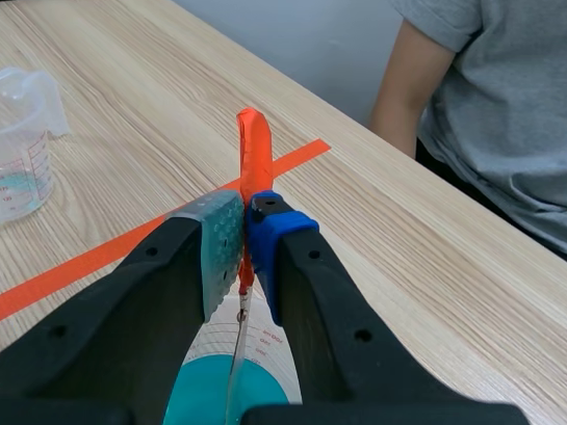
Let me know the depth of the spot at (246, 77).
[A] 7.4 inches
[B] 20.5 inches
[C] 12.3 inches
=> B
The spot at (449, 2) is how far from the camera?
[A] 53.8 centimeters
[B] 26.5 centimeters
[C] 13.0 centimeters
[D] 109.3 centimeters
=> A
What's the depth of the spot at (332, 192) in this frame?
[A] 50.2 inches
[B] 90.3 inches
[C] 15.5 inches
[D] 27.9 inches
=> C
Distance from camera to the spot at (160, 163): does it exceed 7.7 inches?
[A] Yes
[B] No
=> A
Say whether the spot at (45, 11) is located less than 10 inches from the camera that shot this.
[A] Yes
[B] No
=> B
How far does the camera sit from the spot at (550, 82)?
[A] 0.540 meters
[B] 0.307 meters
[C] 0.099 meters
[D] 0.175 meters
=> A
